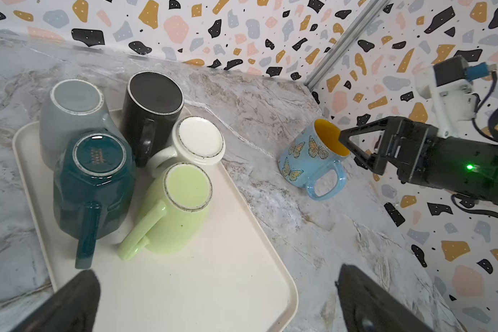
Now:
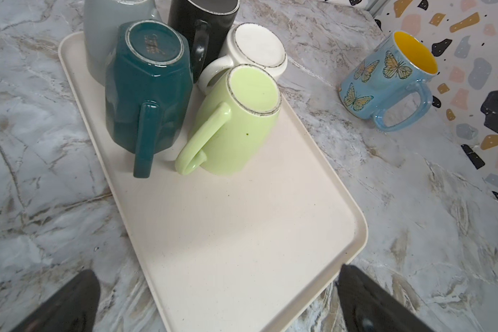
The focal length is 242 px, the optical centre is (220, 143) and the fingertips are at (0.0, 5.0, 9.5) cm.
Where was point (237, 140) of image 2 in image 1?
[174, 230]
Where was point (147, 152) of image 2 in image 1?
[89, 247]
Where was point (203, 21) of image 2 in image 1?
[150, 119]
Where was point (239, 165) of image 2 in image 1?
[179, 246]
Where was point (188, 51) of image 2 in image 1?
[130, 157]
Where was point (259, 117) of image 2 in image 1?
[191, 213]
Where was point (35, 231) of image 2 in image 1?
out of view
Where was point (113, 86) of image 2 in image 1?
[59, 190]
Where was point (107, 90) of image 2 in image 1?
[54, 190]
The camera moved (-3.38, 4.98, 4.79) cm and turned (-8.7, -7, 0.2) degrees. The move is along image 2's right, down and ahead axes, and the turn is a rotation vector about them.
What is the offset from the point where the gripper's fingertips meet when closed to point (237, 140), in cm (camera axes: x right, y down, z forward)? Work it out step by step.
In image 1: (174, 230)
Lens distortion: small, but non-square pixels can throw off triangulation
Depth ≈ 23.2 cm
Right of the camera = (x - centre x) · depth / focal length = (237 - 220) · 23.2 / 242 = 1.6 cm
Down from the camera = (y - centre y) · depth / focal length = (140 - 143) · 23.2 / 242 = -0.3 cm
Offset = (right, down, depth) - fingertips = (1.6, -0.3, 23.2) - (0.0, 5.0, 9.5) = (1.6, -5.3, 13.7) cm
Is that point where the fingertips would close? no
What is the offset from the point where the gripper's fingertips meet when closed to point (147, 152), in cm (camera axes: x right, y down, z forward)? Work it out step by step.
In image 1: (89, 247)
Lens distortion: small, but non-square pixels can throw off triangulation
Depth ≈ 21.5 cm
Right of the camera = (x - centre x) · depth / focal length = (147 - 220) · 21.5 / 242 = -6.5 cm
Down from the camera = (y - centre y) · depth / focal length = (152 - 143) · 21.5 / 242 = 0.8 cm
Offset = (right, down, depth) - fingertips = (-6.5, 0.8, 21.5) - (0.0, 5.0, 9.5) = (-6.5, -4.2, 12.0) cm
Is that point where the fingertips would close? no
